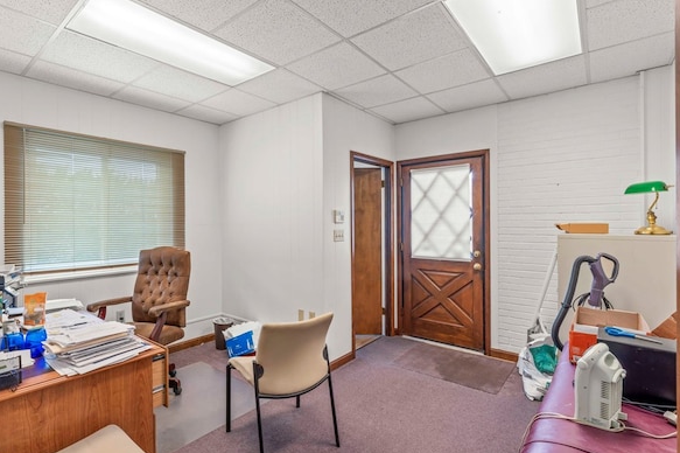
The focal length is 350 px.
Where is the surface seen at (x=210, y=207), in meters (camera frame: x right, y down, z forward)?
(-1.60, -0.23, 4.21)

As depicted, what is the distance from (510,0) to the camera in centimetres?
202

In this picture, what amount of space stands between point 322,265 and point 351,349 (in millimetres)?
998

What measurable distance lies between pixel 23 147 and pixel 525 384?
4594 mm

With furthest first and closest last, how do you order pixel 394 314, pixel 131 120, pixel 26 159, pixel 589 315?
pixel 394 314
pixel 131 120
pixel 26 159
pixel 589 315

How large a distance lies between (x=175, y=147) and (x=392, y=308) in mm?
3199

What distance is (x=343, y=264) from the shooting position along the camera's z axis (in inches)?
141

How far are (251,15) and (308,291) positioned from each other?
2.31 meters

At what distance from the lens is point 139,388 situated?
1541 mm

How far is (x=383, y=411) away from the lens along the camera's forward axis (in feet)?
8.45

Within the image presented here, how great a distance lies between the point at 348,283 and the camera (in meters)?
3.62

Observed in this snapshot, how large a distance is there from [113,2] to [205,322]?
10.6 feet

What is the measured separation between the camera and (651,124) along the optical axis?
9.39 feet

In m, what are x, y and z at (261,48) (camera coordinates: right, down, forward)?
(-0.55, -1.25, 2.44)

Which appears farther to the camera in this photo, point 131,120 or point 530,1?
point 131,120

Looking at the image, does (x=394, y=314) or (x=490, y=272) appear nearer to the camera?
(x=490, y=272)

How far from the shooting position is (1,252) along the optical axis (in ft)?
8.79

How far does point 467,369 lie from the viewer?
334cm

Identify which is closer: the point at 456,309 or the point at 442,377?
the point at 442,377

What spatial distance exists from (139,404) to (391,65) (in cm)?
274

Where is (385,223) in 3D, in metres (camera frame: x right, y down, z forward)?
(0.57, -0.03, 4.38)

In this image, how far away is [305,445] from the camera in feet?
7.10

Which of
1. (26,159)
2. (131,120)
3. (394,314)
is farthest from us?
(394,314)
